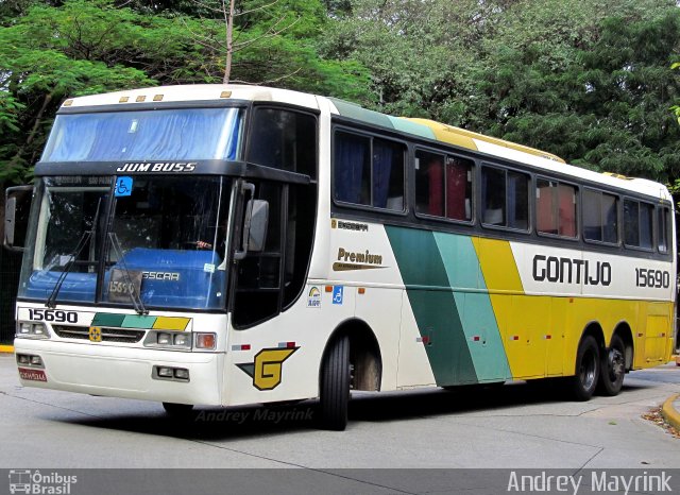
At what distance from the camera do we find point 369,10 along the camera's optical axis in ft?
118

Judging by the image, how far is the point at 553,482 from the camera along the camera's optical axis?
8742mm

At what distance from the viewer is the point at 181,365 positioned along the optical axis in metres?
9.33

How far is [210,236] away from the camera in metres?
9.58

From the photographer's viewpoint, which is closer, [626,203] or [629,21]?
[626,203]

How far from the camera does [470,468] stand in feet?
30.2

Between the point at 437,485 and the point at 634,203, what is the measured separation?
1138cm

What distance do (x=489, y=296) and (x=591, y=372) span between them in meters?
3.96

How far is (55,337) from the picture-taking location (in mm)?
10008

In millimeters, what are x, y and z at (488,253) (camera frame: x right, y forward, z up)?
(2029, 13836, -80)

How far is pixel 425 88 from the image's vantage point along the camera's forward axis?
107ft

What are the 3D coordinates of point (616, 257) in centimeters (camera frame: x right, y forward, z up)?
(478, 1747, -17)

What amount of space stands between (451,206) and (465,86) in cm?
2045

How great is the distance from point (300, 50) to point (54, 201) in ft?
47.8

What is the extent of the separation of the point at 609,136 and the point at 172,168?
21461 mm

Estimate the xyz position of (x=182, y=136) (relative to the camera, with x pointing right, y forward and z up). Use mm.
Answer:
(-1562, 10008, 1100)

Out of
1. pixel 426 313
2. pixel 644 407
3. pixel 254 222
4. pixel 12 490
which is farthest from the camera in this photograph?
pixel 644 407

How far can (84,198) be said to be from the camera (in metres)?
10.2

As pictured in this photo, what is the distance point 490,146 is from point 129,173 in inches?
240

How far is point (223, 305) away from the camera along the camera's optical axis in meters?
9.45

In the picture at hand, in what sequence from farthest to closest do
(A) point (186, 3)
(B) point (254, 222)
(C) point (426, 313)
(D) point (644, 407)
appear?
(A) point (186, 3) > (D) point (644, 407) > (C) point (426, 313) > (B) point (254, 222)

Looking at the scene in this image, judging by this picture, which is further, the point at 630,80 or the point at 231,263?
the point at 630,80

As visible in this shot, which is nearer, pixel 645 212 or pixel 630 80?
pixel 645 212
